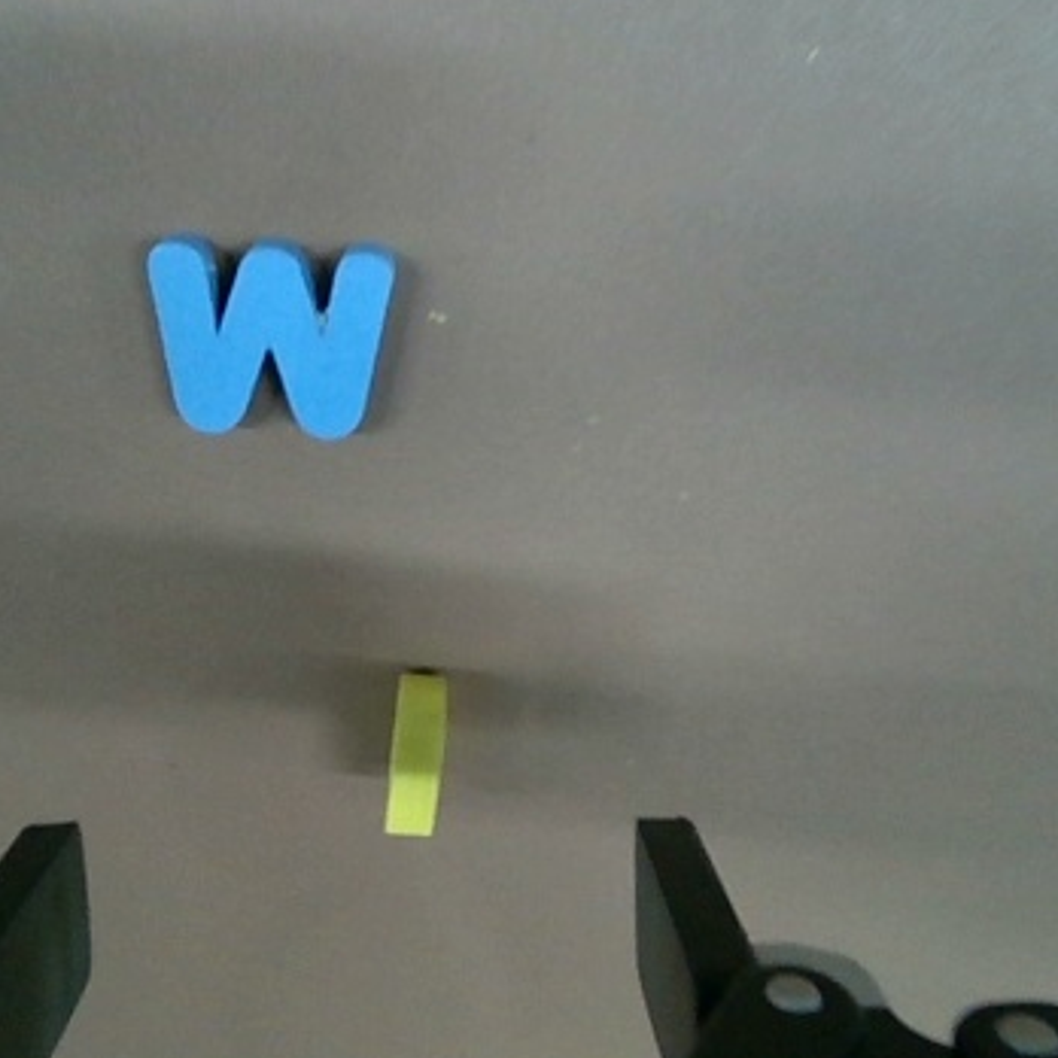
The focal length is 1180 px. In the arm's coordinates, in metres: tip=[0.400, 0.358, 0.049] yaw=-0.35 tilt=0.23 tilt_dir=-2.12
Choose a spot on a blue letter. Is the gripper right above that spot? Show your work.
Blue letter: at (326, 348)
Where the gripper would land: (389, 649)
Error right in the image ≈ -0.008 m
Error up in the image ≈ 0.060 m
Image right, in the arm's axes = (cos(yaw), sin(yaw)) = (cos(-0.35), sin(-0.35)) = (0.939, -0.343)
Image up, in the arm's axes = (-sin(yaw), cos(yaw)) = (0.343, 0.939)
Move = error right × image right + error up × image up = -0.008 × (0.939, -0.343) + 0.060 × (0.343, 0.939) = (0.013, 0.059) m
Goal = tip + move = (0.400, 0.358) + (0.013, 0.059) = (0.413, 0.417) m
Distance to move = √(0.013² + 0.059²) = 0.060 m
Lined up (within 0.02 m)? 0.060 ≥ 0.02, so no
